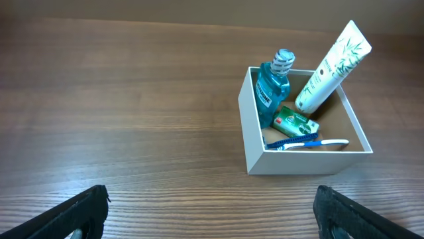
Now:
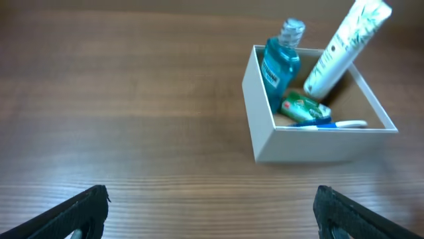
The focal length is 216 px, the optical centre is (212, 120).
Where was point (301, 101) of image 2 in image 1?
[292, 117]
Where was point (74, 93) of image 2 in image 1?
[80, 107]
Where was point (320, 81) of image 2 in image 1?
[310, 100]
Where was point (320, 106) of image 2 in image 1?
[310, 122]
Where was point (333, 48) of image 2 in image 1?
[322, 72]
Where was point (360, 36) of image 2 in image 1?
[345, 66]
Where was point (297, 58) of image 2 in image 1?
[287, 84]
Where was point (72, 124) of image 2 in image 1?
[79, 138]
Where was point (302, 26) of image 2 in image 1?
[292, 58]
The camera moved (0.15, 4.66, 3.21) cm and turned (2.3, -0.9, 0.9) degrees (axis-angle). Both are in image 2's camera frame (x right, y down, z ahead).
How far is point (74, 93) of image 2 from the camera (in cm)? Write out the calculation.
Match in image 1: (80, 107)
Lens distortion: small
With the camera's turn undone = (80, 107) rotated by (-2.3, 0.9, -0.9) degrees = (85, 118)
Disparity in y = 118 − 93 = 25 px
Pixels from centre = 118 − 120 = -2 px
Depth = (focal length × move down − pixels from centre × move ahead) ÷ disparity = (216 × 4.66 − (-2) × 3.21) ÷ 25 = (1006.56 − (-6.42)) ÷ 25 = 1012.98 ÷ 25 = 40.5 cm
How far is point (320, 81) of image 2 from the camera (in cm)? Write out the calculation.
Match in image 1: (310, 100)
Lens distortion: small
With the camera's turn undone = (310, 100) rotated by (-2.3, 0.9, -0.9) degrees = (314, 107)
Disparity in y = 107 − 81 = 26 px
Pixels from centre = 107 − 120 = -13 px
Depth = (focal length × move down − pixels from centre × move ahead) ÷ disparity = (216 × 4.66 − (-13) × 3.21) ÷ 26 = (1006.56 − (-41.73)) ÷ 26 = 1048.29 ÷ 26 = 40.3 cm
